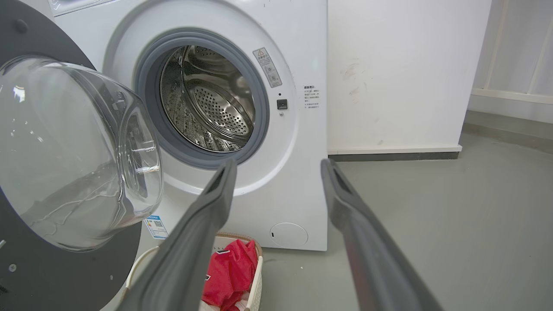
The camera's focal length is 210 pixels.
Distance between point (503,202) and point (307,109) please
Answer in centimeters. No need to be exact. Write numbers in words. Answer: Eighty-eight centimetres
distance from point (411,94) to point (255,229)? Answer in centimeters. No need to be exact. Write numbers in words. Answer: Ninety centimetres
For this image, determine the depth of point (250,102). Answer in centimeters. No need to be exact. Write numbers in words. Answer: Eighty-eight centimetres
